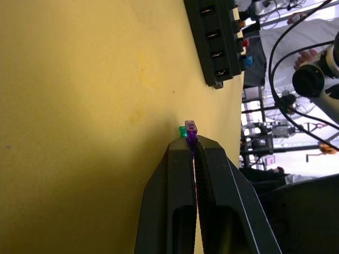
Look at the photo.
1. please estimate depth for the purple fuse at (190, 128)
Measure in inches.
I'd estimate 3.9 inches.
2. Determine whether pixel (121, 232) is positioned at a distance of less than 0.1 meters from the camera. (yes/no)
Yes
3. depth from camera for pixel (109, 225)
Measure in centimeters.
Pixel (109, 225) sits about 6.5 centimeters away.
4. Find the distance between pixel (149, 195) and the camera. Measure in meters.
Approximately 0.065 meters.
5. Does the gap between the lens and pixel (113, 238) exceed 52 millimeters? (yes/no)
Yes
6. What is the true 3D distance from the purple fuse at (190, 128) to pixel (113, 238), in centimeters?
5.6 centimeters
